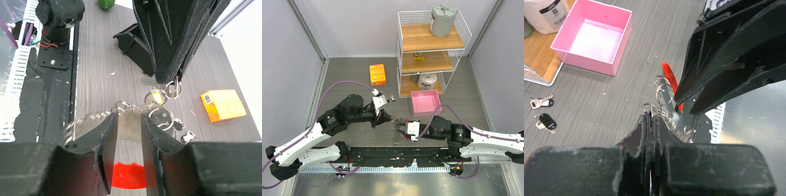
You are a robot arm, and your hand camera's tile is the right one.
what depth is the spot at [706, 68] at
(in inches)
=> That's 6 inches.
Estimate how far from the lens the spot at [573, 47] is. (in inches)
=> 18 inches, roughly.
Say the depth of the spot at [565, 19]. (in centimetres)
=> About 39 centimetres.
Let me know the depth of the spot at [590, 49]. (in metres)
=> Its depth is about 0.46 metres.
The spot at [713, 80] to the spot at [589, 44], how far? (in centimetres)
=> Somewhere around 40 centimetres.
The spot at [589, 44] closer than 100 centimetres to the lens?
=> Yes
